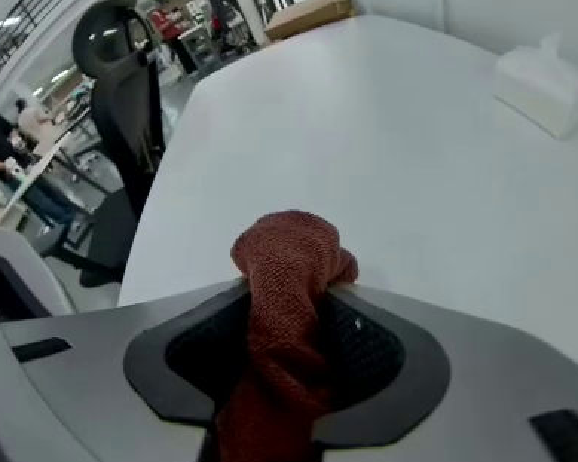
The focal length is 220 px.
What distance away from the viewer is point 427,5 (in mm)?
294

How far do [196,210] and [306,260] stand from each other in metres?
0.191

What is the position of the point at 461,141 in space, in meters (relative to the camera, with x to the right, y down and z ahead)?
(0.171, -0.078, 0.176)

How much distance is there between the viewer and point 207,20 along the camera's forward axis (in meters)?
2.648

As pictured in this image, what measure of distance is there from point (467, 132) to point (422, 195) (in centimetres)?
9.6

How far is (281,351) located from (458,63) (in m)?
0.414

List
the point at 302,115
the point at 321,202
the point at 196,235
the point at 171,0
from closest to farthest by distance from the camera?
1. the point at 321,202
2. the point at 196,235
3. the point at 302,115
4. the point at 171,0

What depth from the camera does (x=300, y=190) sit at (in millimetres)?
215

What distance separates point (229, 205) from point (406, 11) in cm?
64.1

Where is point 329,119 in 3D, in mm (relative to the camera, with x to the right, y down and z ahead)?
(52, -138, 255)

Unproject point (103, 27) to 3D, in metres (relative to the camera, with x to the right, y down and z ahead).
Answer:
(-0.424, -0.419, 0.274)

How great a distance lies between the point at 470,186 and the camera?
6.15 inches

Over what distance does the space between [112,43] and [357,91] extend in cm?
56.7

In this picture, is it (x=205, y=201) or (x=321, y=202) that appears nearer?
(x=321, y=202)

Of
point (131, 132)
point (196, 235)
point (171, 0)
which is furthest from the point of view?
point (171, 0)

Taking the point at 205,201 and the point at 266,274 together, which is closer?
the point at 266,274

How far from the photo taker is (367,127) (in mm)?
227

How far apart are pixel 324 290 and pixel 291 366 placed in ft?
0.117

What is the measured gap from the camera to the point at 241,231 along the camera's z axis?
215 millimetres

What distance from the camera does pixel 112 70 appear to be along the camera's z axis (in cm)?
30.0

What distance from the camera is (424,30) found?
12.19 inches

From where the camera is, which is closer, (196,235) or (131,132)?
(196,235)

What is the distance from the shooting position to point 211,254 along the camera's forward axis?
0.212 metres
